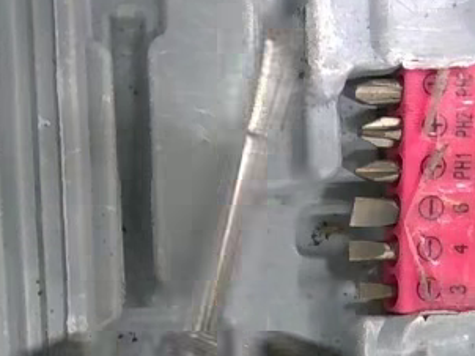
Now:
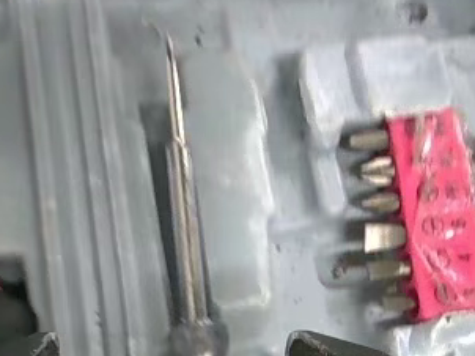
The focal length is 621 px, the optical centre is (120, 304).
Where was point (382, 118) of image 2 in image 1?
[399, 67]
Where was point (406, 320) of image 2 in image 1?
[381, 309]
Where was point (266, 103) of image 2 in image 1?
[264, 27]
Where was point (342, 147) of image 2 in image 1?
[345, 96]
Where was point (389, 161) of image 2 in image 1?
[396, 122]
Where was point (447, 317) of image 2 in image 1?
[425, 315]
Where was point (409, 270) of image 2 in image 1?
[394, 255]
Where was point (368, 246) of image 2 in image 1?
[354, 221]
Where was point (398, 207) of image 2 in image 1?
[396, 179]
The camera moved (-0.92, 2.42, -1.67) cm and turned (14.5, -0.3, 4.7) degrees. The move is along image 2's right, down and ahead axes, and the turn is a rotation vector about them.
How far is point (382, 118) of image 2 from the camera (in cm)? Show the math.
Same point in image 1: (399, 67)
Lens distortion: small
Corrected for the turn = (399, 67) rotated by (-14.5, 0.3, -4.7) degrees = (372, 214)
Shift in y = 214 - 118 = 96 px
Pixels from centre = 214 - 304 = -90 px
Depth = (focal length * move down - pixels from centre * move ahead) / shift = (621 * 2.42 - (-90) * (-1.67)) / 96 = (1502.82 - 150.3) / 96 = 1352.52 / 96 = 14.1 cm
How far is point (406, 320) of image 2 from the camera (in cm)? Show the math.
Same point in image 1: (381, 309)
Lens distortion: small
Corrected for the turn = (381, 309) rotated by (-14.5, 0.3, -4.7) degrees = (399, 447)
Shift in y = 447 - 320 = 127 px
Pixels from centre = 447 - 304 = 143 px
Depth = (focal length * move down - pixels from centre * move ahead) / shift = (621 * 2.42 - 143 * (-1.67)) / 127 = (1502.82 - (-238.81)) / 127 = 1741.63 / 127 = 13.7 cm
